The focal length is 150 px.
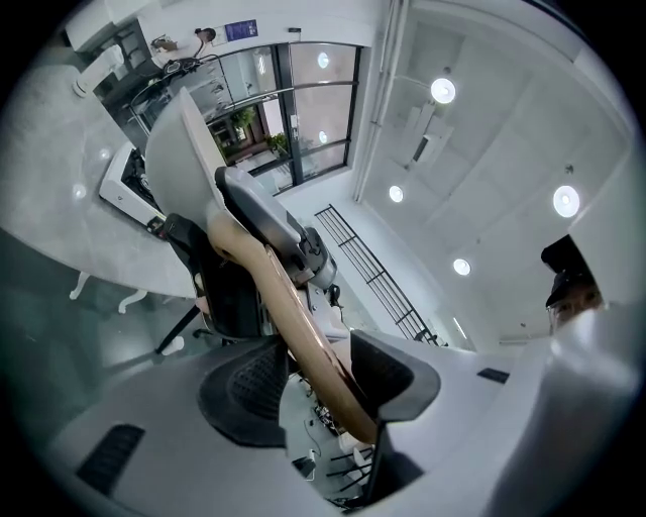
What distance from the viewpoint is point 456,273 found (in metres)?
3.49

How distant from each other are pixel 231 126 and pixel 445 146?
4.50m

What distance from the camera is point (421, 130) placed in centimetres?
232.5

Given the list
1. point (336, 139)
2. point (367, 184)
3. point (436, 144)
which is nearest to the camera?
point (436, 144)

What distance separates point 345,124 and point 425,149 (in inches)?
80.41

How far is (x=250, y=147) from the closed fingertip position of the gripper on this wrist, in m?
4.14

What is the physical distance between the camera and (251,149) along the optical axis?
295.3cm

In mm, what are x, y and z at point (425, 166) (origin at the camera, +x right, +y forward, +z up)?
(2501, 2865, 2193)

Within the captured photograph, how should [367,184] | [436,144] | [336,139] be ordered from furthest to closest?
[367,184] > [336,139] > [436,144]

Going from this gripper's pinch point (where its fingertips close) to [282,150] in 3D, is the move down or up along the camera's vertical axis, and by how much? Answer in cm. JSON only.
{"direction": "up", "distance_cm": 255.5}

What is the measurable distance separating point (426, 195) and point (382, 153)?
1683 mm

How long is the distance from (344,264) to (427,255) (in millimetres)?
2624

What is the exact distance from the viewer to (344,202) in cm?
506.2

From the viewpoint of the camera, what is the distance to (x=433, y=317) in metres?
3.73

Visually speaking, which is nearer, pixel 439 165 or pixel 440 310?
pixel 439 165

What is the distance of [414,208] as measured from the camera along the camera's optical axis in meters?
3.82

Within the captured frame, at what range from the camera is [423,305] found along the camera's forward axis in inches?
151.05

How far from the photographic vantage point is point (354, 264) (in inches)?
168.37

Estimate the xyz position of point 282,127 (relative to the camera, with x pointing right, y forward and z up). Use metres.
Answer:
(-0.785, 2.571, 2.742)

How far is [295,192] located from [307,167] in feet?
2.47

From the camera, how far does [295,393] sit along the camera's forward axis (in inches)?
92.08

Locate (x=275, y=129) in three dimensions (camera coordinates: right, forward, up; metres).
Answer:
(-0.946, 2.608, 2.740)

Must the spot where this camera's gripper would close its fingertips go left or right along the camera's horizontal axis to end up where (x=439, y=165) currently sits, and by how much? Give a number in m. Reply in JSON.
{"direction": "right", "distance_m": 2.728}

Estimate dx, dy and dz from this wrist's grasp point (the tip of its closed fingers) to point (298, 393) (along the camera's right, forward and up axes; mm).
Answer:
(-415, 2230, -2519)

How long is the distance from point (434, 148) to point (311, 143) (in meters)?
2.74

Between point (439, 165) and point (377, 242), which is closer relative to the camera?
point (439, 165)

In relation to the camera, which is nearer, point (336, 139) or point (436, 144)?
point (436, 144)
